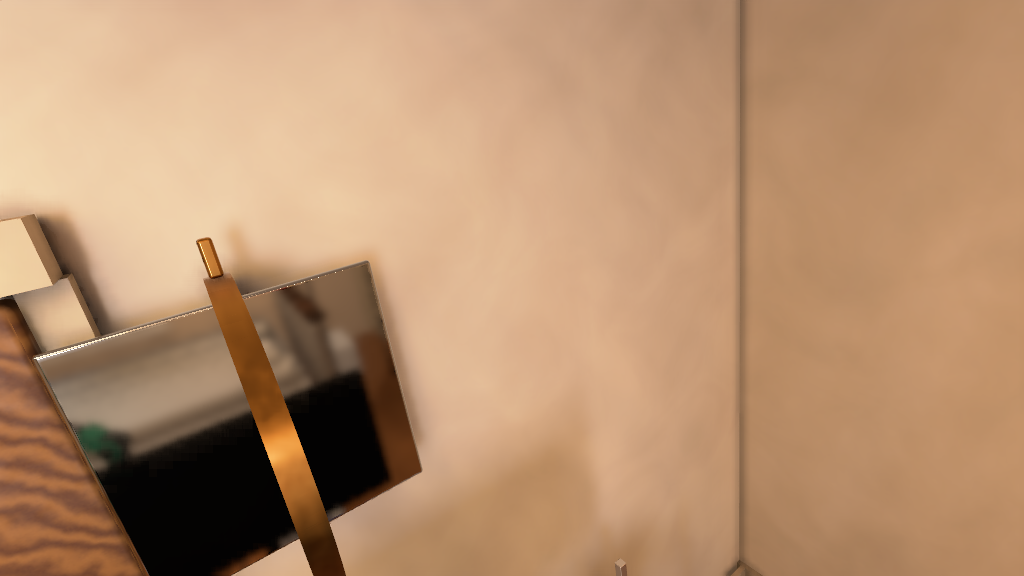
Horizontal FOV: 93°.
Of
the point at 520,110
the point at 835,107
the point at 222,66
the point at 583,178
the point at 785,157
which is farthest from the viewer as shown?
the point at 785,157

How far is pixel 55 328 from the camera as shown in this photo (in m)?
0.685

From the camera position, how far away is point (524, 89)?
1.099m

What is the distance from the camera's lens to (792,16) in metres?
1.363

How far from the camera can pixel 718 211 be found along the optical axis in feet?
5.251

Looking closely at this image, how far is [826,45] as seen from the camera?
131.9 centimetres

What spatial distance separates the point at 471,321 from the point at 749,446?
4.665 feet

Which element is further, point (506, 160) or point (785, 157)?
point (785, 157)

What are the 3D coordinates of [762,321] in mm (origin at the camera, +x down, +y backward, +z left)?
(118, -1726, -883)

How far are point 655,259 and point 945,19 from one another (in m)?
0.843

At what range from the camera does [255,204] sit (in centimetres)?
84.0

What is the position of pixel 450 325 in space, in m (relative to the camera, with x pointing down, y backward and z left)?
(0.085, -1.105, 0.139)

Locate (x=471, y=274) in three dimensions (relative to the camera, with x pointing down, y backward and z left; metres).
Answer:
(-0.031, -1.111, 0.092)

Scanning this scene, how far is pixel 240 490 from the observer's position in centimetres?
81.1

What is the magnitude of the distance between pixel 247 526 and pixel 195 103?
696mm

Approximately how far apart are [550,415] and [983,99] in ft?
4.112

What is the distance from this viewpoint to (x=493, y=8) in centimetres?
102.0

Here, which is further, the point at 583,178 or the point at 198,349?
the point at 583,178

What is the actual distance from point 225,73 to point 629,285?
3.532ft

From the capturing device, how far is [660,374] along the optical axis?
62.53 inches

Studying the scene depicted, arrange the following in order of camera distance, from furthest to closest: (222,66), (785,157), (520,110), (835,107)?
(785,157)
(835,107)
(520,110)
(222,66)

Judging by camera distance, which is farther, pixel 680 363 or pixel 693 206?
pixel 680 363

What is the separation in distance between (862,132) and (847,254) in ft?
1.128
